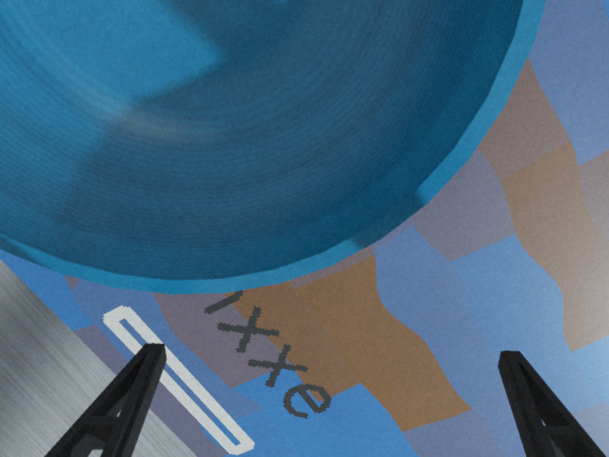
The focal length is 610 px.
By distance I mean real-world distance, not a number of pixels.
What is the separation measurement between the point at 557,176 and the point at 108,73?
9.0 centimetres

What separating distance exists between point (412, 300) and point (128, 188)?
0.220 ft

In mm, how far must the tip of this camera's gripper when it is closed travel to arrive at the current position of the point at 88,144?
60

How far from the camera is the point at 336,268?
13.7cm

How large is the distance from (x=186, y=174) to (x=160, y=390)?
0.068 meters

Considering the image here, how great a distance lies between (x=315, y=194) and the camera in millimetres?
109

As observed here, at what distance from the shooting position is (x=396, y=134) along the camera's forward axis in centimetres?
10.2

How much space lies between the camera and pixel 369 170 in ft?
0.341

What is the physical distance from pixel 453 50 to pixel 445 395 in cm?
9.3

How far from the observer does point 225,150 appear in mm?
116

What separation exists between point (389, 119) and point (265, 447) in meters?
0.103

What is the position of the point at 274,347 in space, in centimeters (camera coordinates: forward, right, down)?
(14.9, -0.7, 2.9)

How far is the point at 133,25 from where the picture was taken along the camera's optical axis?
0.360 ft

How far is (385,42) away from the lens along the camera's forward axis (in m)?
0.103

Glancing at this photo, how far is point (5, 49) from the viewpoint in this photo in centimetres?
11.0

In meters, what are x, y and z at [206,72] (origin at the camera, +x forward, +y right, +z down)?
(0.113, -0.018, -0.028)

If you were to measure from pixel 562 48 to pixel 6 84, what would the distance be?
0.100m

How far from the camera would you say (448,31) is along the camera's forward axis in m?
0.094

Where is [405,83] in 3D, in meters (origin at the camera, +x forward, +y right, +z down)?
(0.101, 0.017, -0.024)
